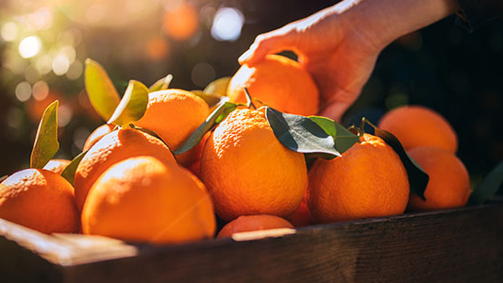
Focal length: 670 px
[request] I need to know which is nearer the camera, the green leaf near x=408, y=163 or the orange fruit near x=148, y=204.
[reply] The orange fruit.
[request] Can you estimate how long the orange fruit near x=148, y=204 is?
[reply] 3.0 in.
